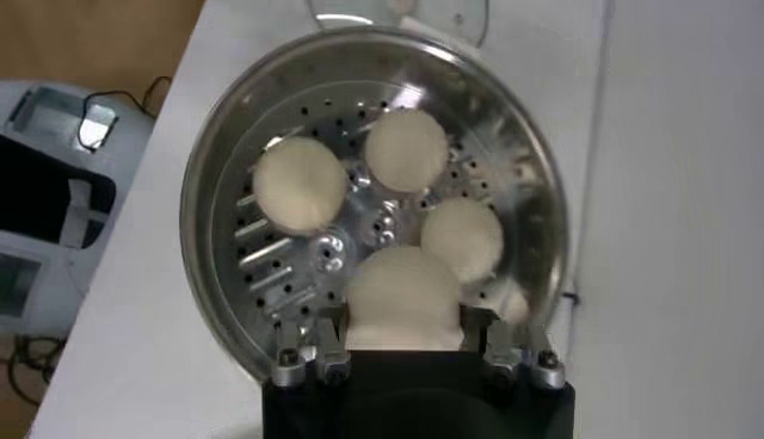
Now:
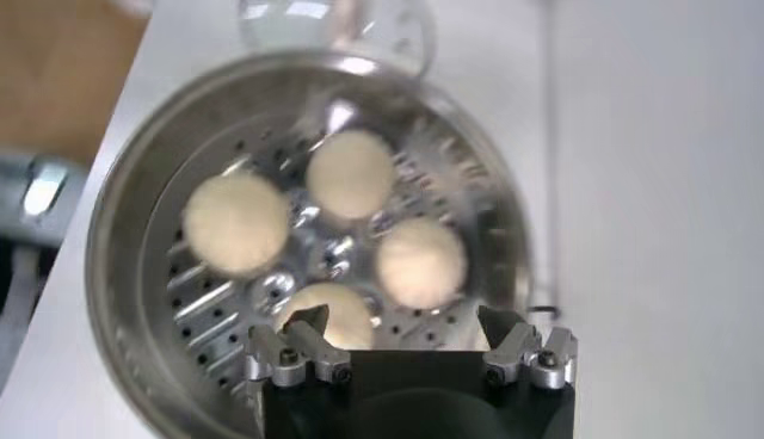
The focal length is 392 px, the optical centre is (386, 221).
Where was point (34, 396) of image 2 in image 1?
[107, 316]
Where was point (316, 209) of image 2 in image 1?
[370, 179]
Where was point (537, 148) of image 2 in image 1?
[579, 135]
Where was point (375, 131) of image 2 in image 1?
[430, 110]
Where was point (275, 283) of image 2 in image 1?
[328, 244]
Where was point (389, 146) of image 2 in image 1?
[442, 125]
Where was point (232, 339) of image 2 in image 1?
[287, 288]
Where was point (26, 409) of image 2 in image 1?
[102, 326]
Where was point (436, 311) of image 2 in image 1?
[470, 287]
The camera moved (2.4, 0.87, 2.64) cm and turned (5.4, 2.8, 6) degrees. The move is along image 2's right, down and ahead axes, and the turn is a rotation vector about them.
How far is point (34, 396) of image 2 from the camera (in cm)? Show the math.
In image 1: (107, 316)
Lens distortion: small
With the camera's turn undone = (107, 316) rotated by (-5.4, -2.8, -6) degrees = (82, 393)
Disparity in x = 82 - 34 = 48 px
Pixels from centre = 82 - 386 = -304 px
Depth = (focal length × move right - pixels from centre × move ahead) / disparity = (392 × 2.4 - (-304) × 2.64) / 48 = (940.8 - (-802.56)) / 48 = 1743.36 / 48 = 36.3 cm
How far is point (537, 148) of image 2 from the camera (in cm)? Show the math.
In image 1: (579, 135)
Lens distortion: small
With the camera's turn undone = (579, 135) rotated by (-5.4, -2.8, -6) degrees = (545, 157)
Disparity in y = 157 - 148 = 9 px, too small to triangulate
Estimated depth ≈ 60.5 cm
